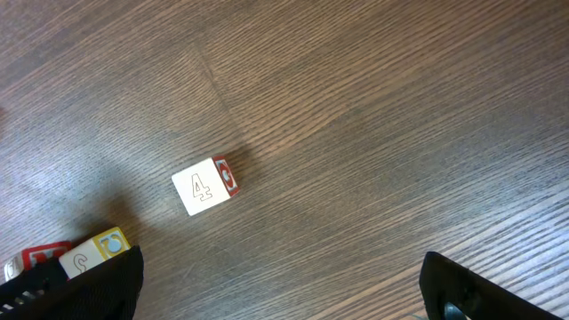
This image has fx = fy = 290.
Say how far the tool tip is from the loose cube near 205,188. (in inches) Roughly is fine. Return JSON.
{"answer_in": 4}
